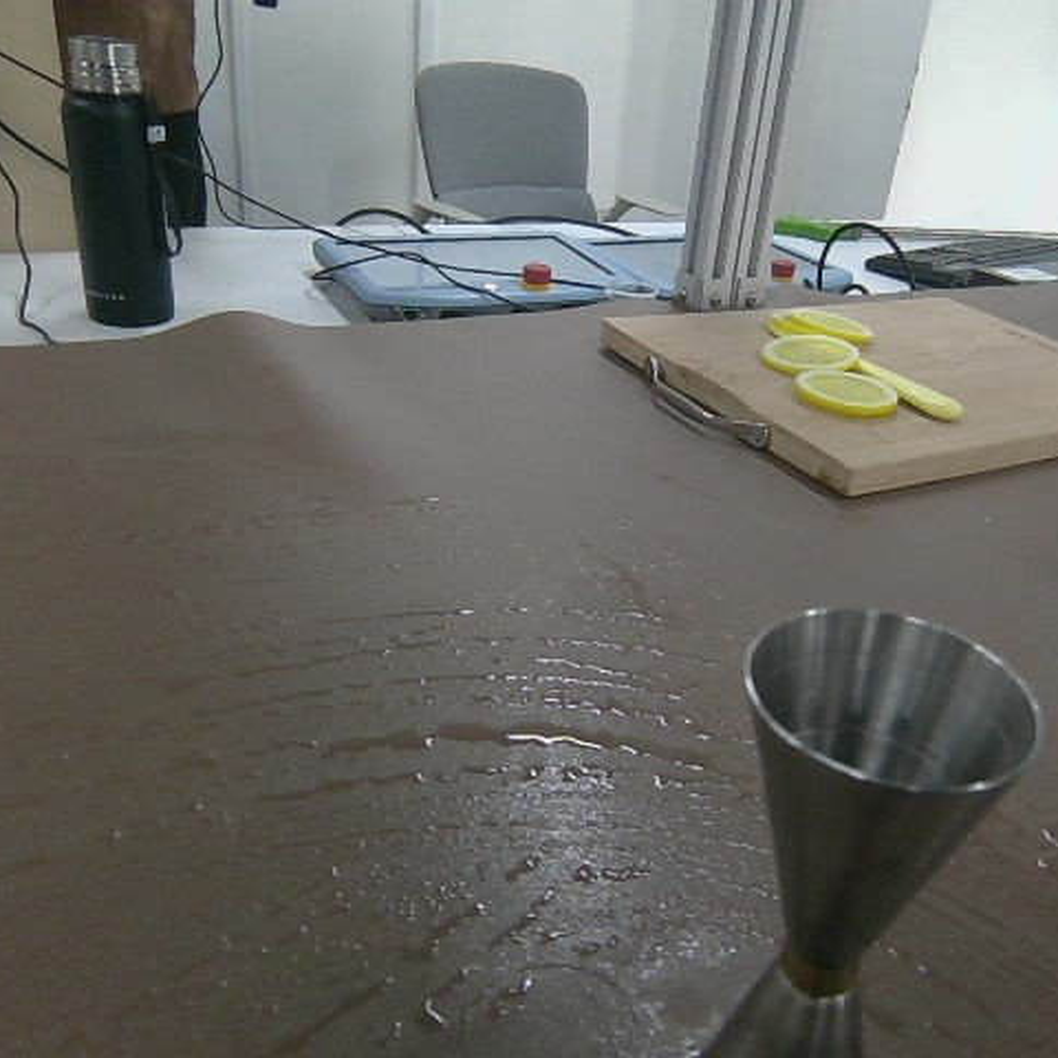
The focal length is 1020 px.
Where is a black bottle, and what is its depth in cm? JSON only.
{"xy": [113, 166], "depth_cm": 82.8}
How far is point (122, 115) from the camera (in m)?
0.815
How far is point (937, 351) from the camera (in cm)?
69.0
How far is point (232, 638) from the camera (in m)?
0.347
